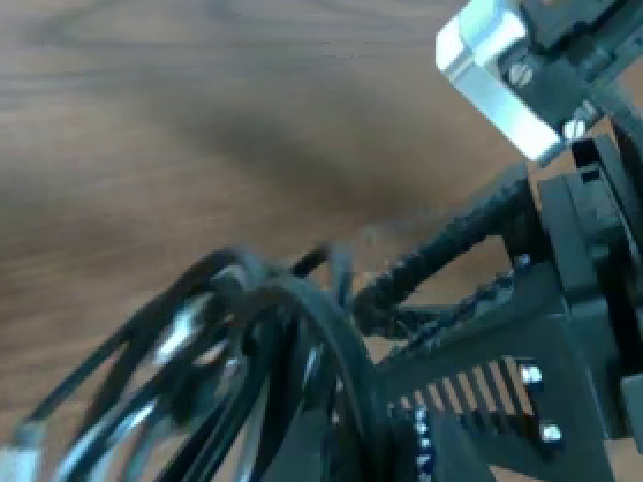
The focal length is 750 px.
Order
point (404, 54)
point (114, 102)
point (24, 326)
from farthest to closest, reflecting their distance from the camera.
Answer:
1. point (404, 54)
2. point (114, 102)
3. point (24, 326)

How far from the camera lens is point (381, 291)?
259 mm

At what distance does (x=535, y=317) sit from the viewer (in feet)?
0.606

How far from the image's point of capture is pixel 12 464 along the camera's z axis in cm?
36.8

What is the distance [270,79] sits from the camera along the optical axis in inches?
22.34

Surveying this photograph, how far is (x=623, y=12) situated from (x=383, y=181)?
0.397 m

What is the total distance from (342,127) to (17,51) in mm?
230

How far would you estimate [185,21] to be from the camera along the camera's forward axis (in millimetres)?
561

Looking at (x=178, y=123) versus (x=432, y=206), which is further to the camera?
(x=432, y=206)

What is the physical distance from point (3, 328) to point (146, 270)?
0.082 meters

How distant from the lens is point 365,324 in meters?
0.262

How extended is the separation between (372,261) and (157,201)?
148 mm

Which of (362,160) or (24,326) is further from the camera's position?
(362,160)

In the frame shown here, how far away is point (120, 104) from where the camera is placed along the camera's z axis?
0.499 metres

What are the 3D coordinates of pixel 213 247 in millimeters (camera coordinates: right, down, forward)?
(-66, 3, 474)

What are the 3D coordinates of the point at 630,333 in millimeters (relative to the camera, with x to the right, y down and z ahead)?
(79, 23, 187)

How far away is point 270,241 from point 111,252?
0.330 ft

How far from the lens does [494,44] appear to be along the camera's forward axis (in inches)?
6.85

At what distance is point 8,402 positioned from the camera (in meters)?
0.383

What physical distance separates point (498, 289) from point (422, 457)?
127 mm

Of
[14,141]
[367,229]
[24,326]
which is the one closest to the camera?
[24,326]

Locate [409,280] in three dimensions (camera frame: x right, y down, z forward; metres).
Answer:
(0.030, 0.013, 0.254)

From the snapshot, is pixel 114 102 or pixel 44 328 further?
pixel 114 102
